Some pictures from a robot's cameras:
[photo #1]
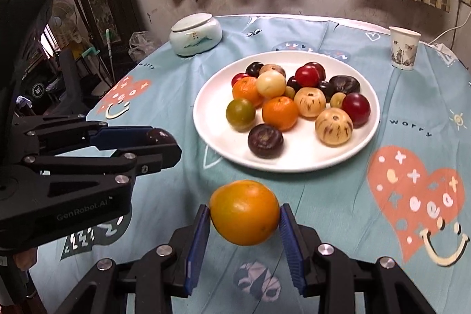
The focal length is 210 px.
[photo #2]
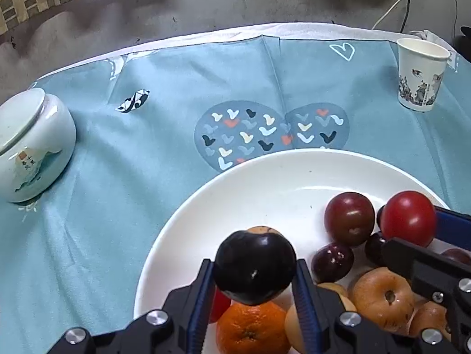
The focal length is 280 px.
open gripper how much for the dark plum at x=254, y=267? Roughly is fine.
3 cm

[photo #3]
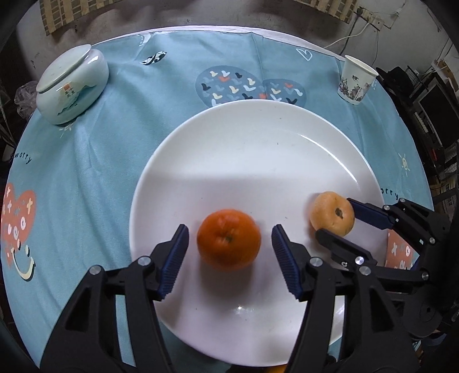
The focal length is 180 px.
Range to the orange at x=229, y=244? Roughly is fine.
11 cm

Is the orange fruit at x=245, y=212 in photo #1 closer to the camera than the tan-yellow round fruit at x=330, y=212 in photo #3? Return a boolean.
true

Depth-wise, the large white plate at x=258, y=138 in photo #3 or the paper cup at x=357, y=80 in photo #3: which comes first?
the large white plate

